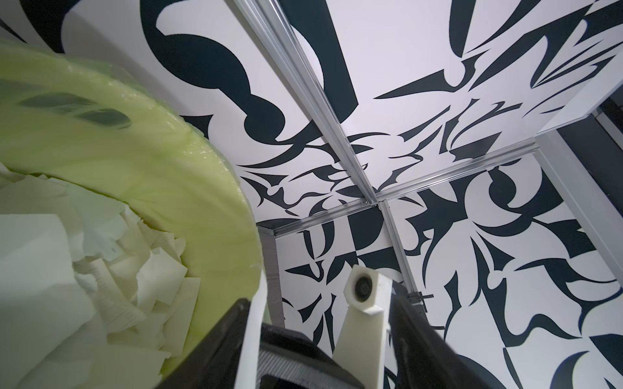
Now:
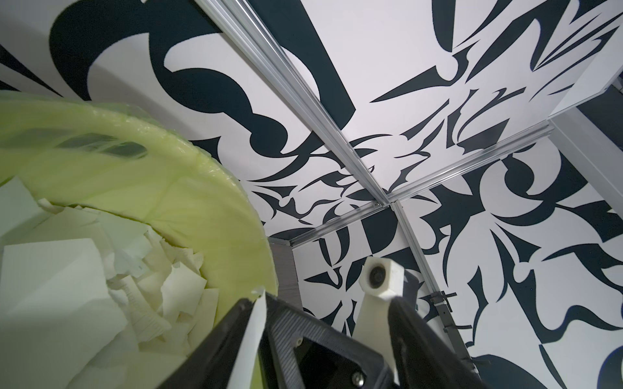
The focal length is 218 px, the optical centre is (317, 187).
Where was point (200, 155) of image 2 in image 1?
[192, 133]
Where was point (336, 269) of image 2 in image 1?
[318, 263]
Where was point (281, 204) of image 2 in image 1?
[269, 193]
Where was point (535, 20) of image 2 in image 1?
[544, 37]
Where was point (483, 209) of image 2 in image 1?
[466, 217]
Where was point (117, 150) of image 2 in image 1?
[95, 117]
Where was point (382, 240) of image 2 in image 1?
[366, 237]
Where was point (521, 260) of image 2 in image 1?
[495, 268]
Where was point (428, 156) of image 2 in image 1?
[421, 159]
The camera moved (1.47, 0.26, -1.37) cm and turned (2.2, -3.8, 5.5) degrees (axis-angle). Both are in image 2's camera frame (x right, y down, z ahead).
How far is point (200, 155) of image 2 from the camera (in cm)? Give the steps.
Match in image 1: (192, 133)
Lens distortion: small
With the camera's turn undone = (192, 133) rotated by (-2.2, 3.8, -5.5) degrees = (207, 155)
Parallax in x = 207 − 200 = 7 px, too small to triangulate
Depth ≈ 23.5 cm
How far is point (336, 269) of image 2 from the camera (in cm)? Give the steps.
Match in image 1: (318, 263)
Lens distortion: small
With the camera's turn undone = (318, 263) rotated by (-2.2, 3.8, -5.5) degrees = (340, 272)
Parallax in x = 340 − 336 = 4 px, too small to triangulate
Depth ≈ 85.9 cm
